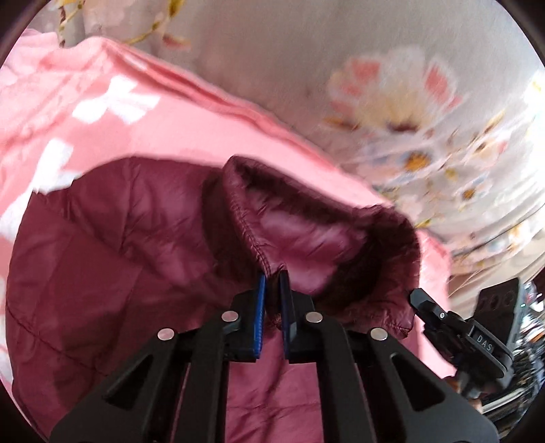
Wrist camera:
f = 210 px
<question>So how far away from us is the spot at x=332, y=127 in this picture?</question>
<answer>0.29 meters</answer>
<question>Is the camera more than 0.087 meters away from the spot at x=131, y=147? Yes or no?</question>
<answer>Yes</answer>
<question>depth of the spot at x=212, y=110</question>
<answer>0.26 meters</answer>
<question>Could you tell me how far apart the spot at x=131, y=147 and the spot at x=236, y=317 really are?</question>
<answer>0.20 meters</answer>
